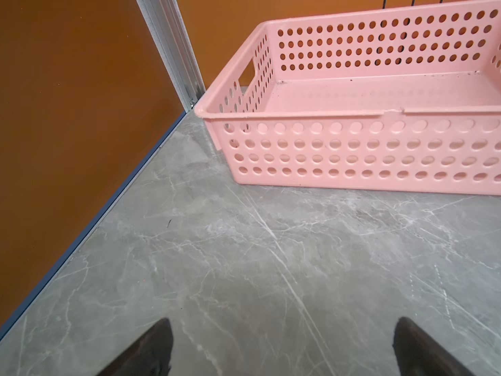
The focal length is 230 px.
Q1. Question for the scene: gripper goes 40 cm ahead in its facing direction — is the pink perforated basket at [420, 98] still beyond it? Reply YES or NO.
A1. NO

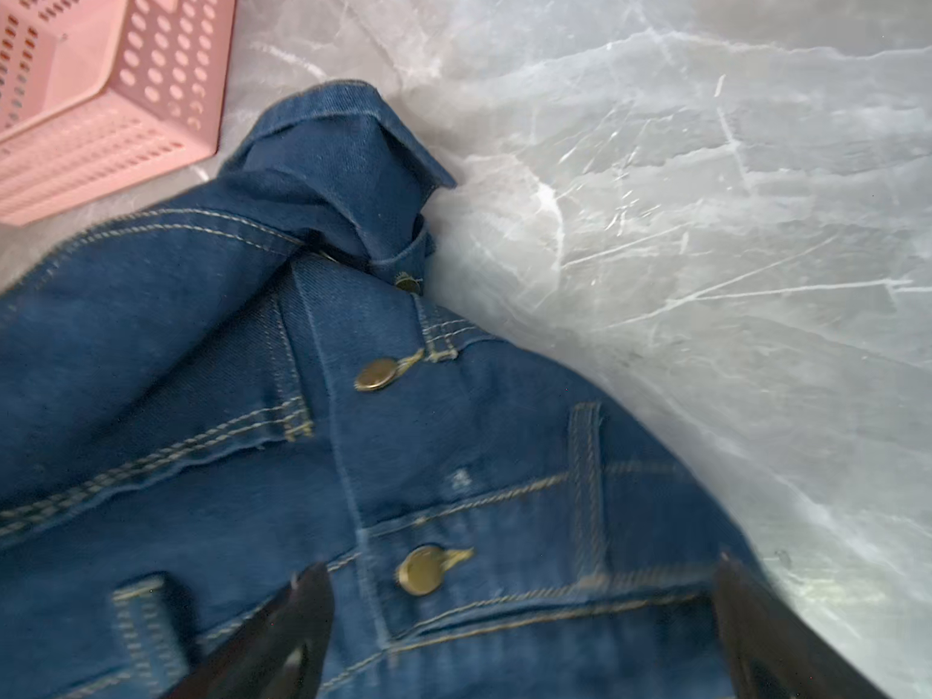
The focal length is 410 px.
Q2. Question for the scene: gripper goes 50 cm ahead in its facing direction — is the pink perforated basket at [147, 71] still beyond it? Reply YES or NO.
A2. NO

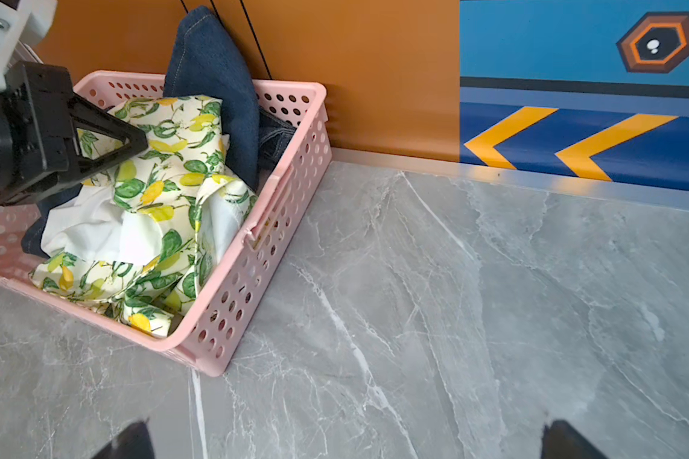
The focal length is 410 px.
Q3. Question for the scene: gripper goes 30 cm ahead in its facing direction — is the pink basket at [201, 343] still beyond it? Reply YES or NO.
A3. NO

